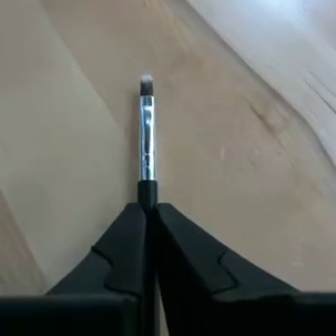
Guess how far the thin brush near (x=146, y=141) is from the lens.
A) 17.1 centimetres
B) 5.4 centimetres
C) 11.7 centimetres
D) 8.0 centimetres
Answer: C
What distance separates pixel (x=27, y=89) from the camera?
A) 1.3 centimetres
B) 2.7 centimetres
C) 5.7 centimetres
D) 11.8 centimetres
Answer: D
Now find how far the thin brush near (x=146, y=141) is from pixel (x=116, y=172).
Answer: 1.4 centimetres
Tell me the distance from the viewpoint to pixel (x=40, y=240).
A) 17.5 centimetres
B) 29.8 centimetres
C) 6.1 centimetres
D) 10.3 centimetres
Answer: D
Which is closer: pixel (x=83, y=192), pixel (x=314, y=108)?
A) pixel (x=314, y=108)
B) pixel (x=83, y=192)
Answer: B
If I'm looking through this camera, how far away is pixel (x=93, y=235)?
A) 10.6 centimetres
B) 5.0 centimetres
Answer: A
